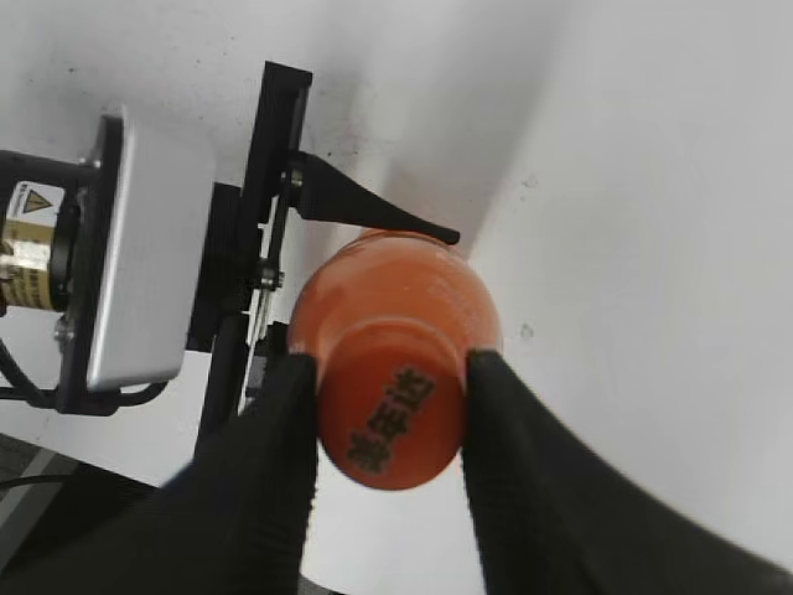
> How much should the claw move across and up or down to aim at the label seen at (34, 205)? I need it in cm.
left 11 cm, up 1 cm
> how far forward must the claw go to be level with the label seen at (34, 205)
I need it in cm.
9 cm
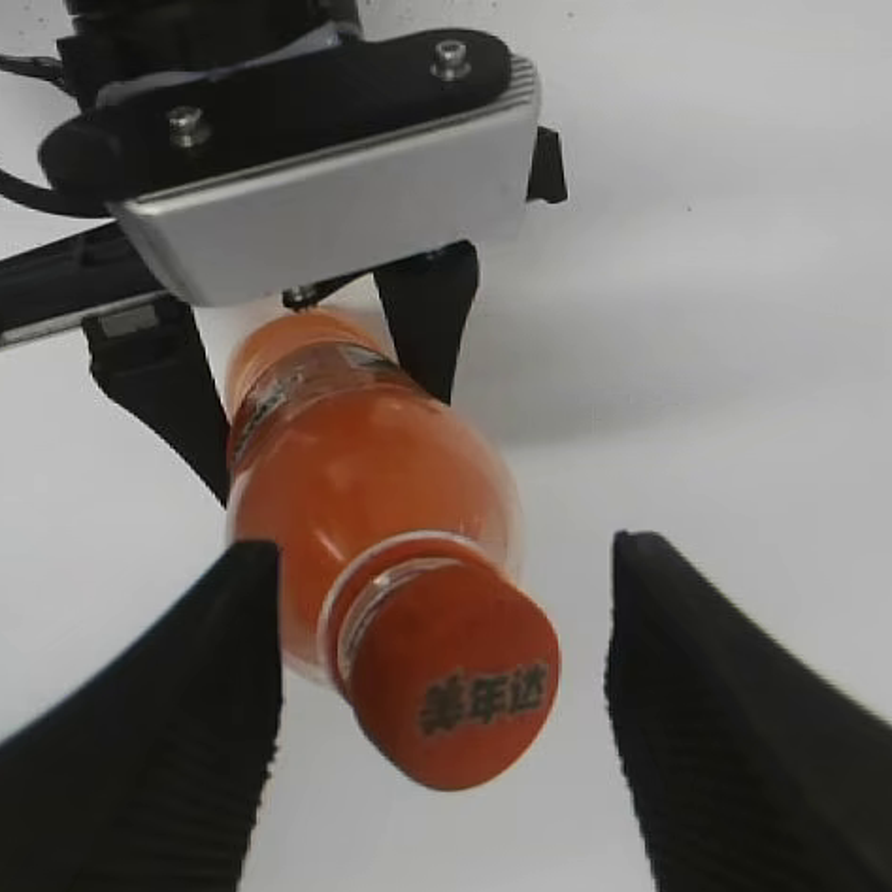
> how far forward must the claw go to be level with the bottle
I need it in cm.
3 cm
